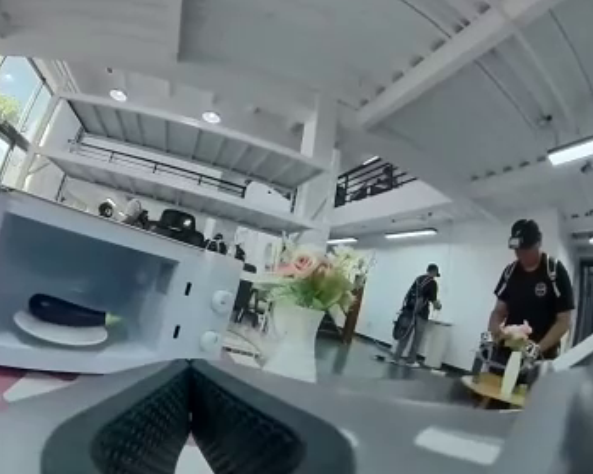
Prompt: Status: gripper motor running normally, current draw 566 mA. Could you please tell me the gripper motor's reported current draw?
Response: 566 mA

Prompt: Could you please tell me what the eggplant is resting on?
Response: The eggplant is resting on a white plate.

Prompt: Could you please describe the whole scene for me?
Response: This is a bright, white indoor space with high ceilings and an upper level with railings. An open microwave with food inside is on the left, near a vase of flowers, and dark gripper fingers are at the bottom. Two people wearing caps stand on the right, and one of them is near a small round table with flowers.

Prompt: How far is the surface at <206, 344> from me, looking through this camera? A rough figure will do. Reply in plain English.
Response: Its depth is about 40 cm.

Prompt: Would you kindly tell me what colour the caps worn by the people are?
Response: The caps are black.

